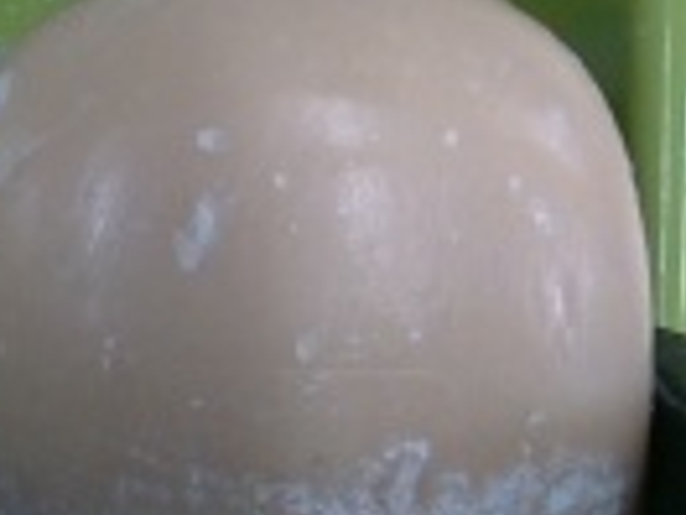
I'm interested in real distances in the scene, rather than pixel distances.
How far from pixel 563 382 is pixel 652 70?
0.045m

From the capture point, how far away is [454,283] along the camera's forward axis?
0.068 metres

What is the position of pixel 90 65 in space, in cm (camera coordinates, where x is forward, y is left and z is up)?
(6.9, 1.5, 1.2)

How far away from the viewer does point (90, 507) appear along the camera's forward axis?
2.61 inches

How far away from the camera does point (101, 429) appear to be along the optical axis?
0.215ft

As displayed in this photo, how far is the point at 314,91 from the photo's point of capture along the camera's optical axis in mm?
67

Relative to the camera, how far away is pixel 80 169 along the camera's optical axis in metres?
0.066

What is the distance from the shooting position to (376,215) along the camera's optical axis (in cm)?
6.6

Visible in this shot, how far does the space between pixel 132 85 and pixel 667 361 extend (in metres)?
0.047

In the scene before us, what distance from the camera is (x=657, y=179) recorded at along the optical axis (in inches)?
4.30

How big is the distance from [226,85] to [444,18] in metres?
0.015

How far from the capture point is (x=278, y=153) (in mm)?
66

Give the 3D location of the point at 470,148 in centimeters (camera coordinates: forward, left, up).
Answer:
(6.9, -0.7, 0.6)

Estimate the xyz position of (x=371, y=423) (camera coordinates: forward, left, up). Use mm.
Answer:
(66, -1, -10)

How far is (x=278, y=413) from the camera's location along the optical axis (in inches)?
2.57

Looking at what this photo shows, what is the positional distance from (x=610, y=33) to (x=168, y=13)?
5.2 cm
